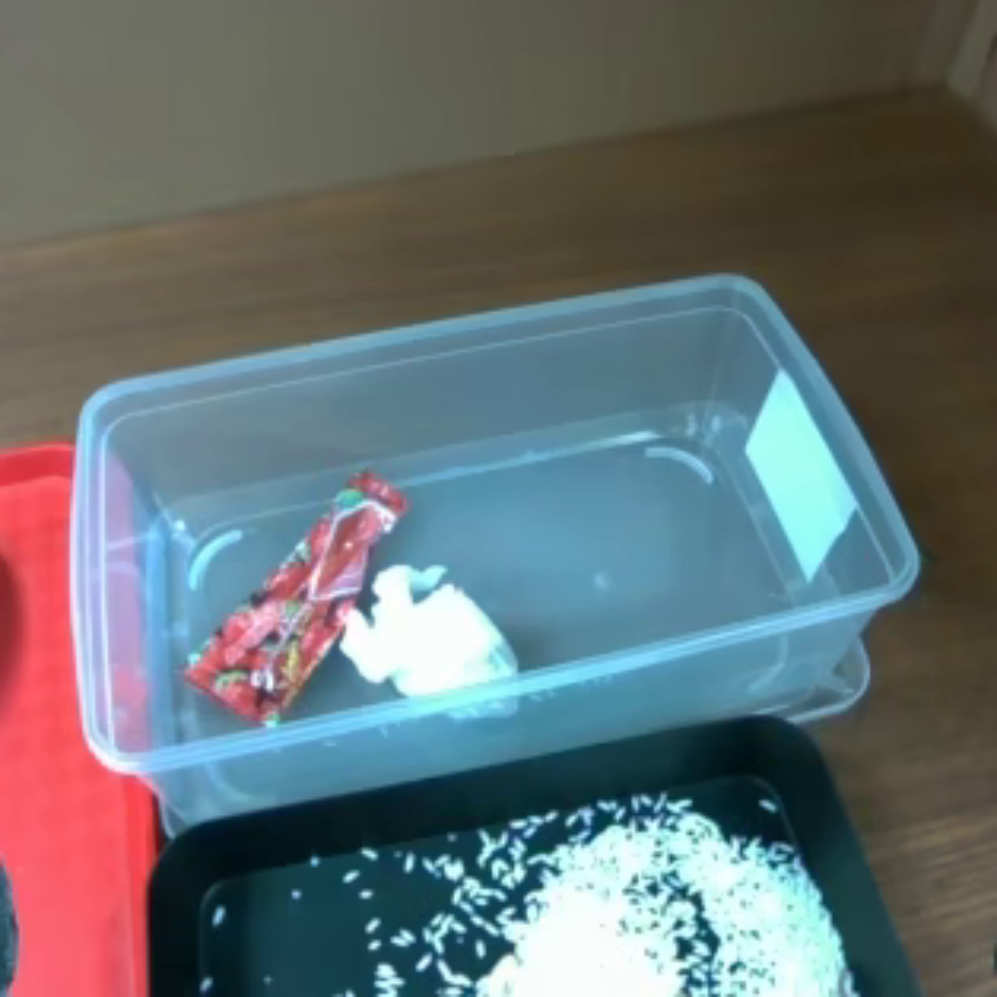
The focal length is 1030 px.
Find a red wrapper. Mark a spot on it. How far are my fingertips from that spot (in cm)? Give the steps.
Where the fingertips would meet: pixel (502, 898), depth ≈ 9.5 cm
Red wrapper: pixel (293, 608), depth ≈ 47.3 cm
Ahead = object depth - fingertip depth = 47.3 - 9.5 = 37.8 cm
Right of the fingertips ≈ -9.7 cm
Down from the fingertips ≈ 0.5 cm
Straight-line distance = √(ahead² + right² + down²) = √(37.8² + (-9.7)² + 0.5²) = 39.0 cm
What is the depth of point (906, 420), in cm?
57.0
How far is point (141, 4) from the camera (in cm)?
56.4
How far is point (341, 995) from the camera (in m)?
0.394
